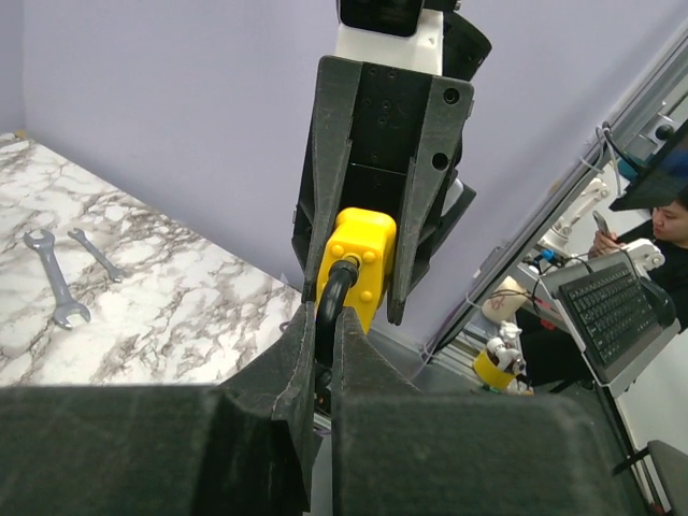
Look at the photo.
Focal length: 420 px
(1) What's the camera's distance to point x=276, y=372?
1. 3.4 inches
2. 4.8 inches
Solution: 1
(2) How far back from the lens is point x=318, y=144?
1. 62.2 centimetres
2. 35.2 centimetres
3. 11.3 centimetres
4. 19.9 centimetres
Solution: 4
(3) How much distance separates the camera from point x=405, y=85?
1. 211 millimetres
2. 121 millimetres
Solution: 1
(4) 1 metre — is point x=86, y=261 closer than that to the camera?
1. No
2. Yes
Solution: 2
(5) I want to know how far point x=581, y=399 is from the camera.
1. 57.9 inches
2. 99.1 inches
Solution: 2
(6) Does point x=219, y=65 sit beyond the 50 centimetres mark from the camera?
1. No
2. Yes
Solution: 2
